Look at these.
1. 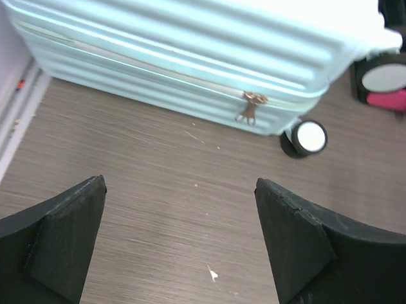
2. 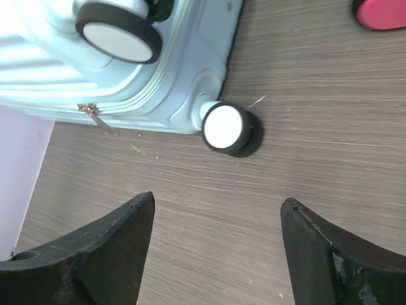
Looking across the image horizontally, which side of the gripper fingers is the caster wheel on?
left
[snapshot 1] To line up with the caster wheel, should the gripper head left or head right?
right
